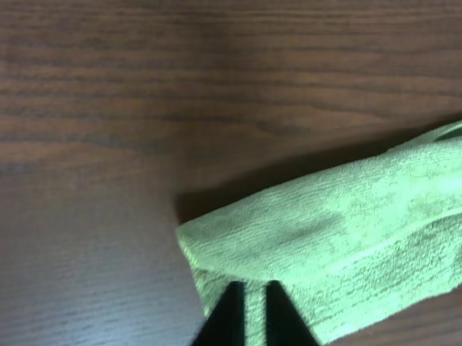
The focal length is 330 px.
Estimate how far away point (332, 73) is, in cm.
24.1
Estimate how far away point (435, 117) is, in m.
0.257
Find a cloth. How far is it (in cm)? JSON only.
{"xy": [372, 233], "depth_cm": 21.0}
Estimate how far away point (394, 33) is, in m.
0.256
